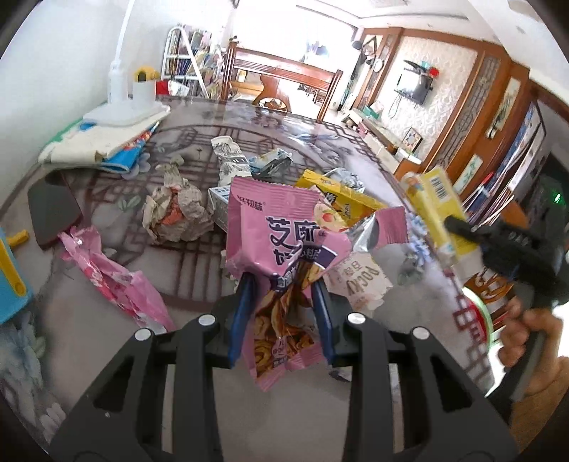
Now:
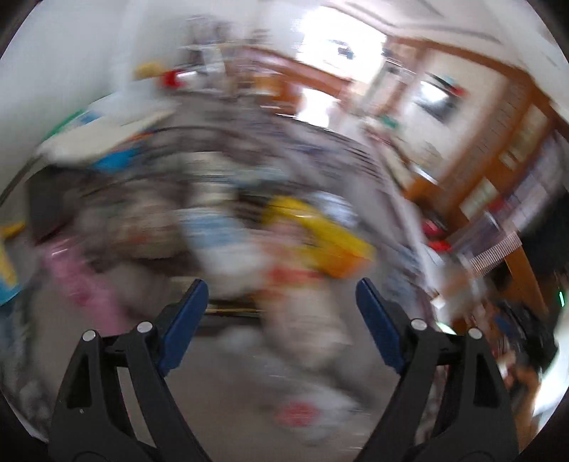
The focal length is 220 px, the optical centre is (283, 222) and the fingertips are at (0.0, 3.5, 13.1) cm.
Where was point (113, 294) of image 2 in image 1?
[146, 282]
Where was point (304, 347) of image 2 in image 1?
[364, 296]
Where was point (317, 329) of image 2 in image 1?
[373, 279]
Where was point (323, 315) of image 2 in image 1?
[375, 267]
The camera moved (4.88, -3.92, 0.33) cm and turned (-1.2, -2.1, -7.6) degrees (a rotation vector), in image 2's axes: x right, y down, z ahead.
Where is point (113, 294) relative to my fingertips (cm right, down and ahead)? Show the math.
In image 1: (146, 282)
Lens distortion: too large to triangulate
Depth ≈ 17.8 cm
Right of the camera ≈ -18.8 cm
Down from the camera ≈ 8.0 cm
From the fingertips = (right, down, depth) - fingertips = (-18.8, 8.0, 17.8) - (0.0, 3.5, 13.1) = (-18.8, 4.5, 4.7) cm
Between the fingers? no
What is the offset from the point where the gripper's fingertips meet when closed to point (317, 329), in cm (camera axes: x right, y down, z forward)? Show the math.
In image 1: (373, 279)
Lens distortion: too large to triangulate
Depth ≈ 19.1 cm
Right of the camera ≈ 3.2 cm
Down from the camera ≈ 10.3 cm
From the fingertips = (right, down, depth) - fingertips = (3.2, 10.3, 19.1) - (0.0, 3.5, 13.1) = (3.2, 6.8, 6.0) cm
Between the fingers? no
